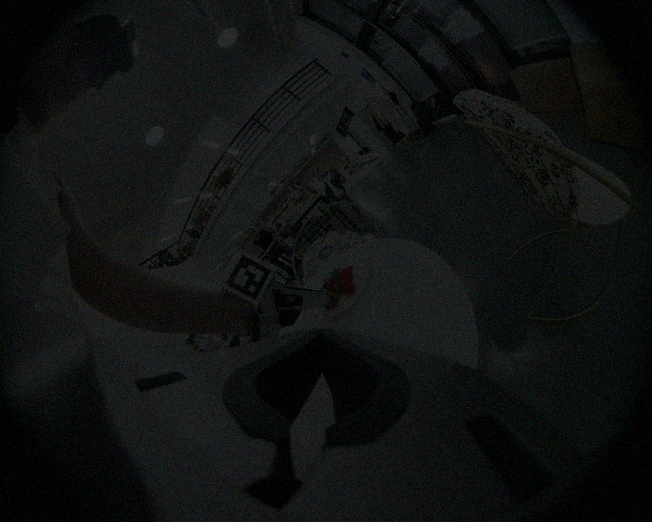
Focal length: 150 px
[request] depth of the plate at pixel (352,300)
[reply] Around 0.28 m.
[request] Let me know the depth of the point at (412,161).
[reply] I'd say 2.37 m.
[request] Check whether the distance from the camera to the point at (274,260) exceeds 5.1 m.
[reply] No
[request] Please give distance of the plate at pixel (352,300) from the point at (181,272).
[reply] 4.21 m
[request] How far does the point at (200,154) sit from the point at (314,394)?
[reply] Around 6.05 m, point to point.
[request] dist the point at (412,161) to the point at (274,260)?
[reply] That's roughly 3.30 m.
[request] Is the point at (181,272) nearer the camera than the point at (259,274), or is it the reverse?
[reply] Looks like the point at (259,274).
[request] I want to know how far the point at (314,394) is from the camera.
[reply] It's 0.20 m away.
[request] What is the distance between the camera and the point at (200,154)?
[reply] 3.43 m.
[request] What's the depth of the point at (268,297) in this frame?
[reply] The point at (268,297) sits about 0.22 m away.
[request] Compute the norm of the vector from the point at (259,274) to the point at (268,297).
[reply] Straight line: 0.04 m.
